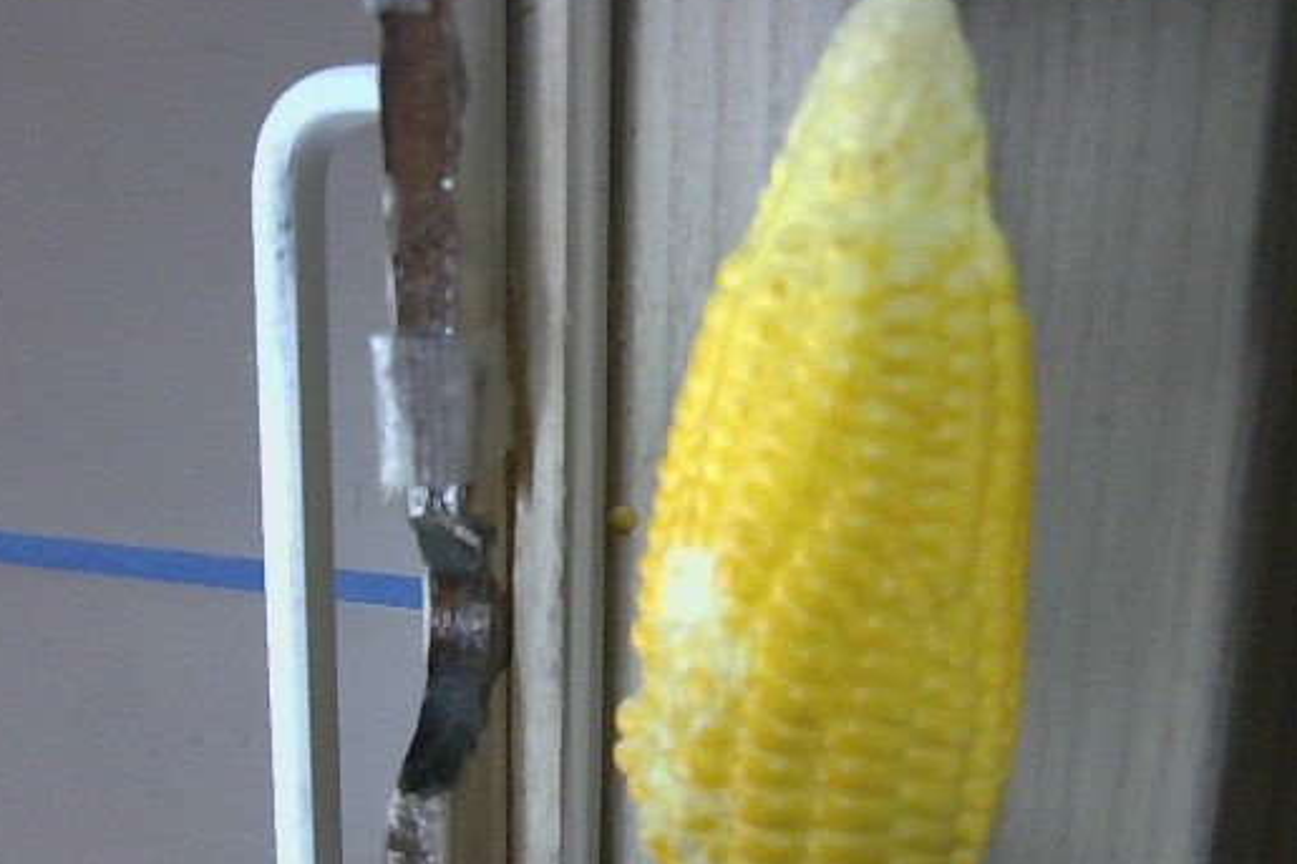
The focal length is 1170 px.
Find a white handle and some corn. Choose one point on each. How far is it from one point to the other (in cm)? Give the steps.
White handle: at (323, 107), depth ≈ 18.6 cm
Corn: at (817, 726), depth ≈ 12.2 cm
Offset across the image ≈ 11.2 cm
Depth offset = 18.6 − 12.2 = 6.4 cm
Total distance = √(offset across the image² + depth offset²) = √(11.2² + 6.4²) = 12.9 cm
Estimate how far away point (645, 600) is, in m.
0.133
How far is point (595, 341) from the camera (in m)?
0.212
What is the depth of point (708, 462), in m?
0.128
